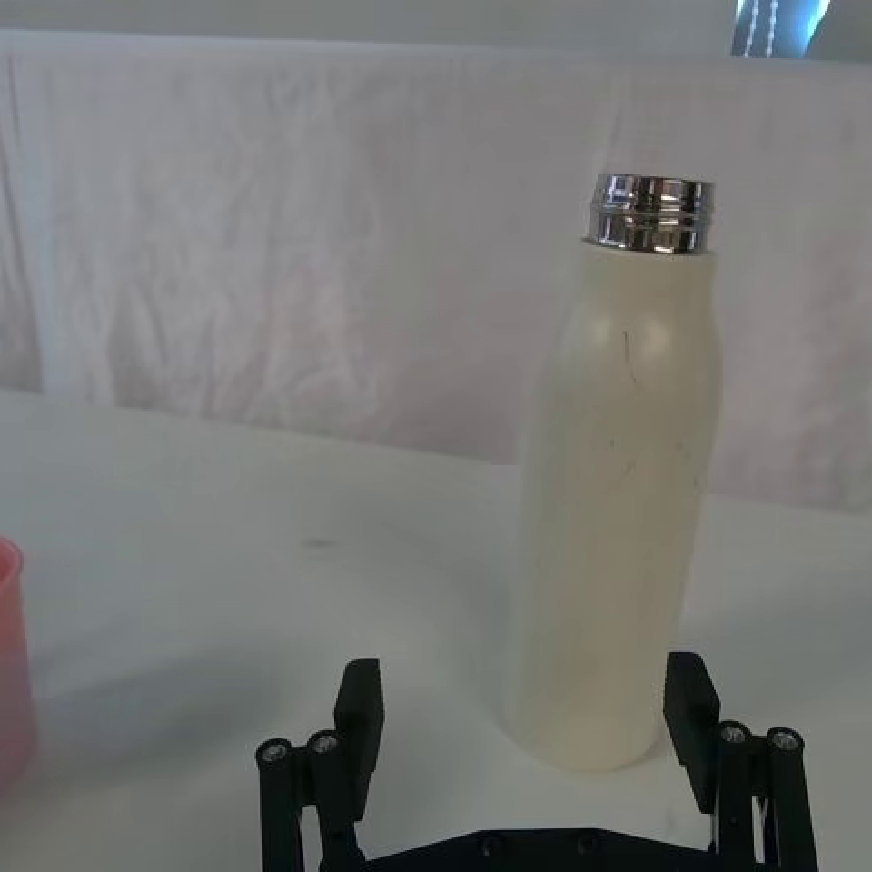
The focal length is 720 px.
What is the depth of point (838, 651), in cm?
37.1
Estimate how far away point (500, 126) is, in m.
0.544
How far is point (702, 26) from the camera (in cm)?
70.1
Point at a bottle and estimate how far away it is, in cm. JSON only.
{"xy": [618, 444], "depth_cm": 23.0}
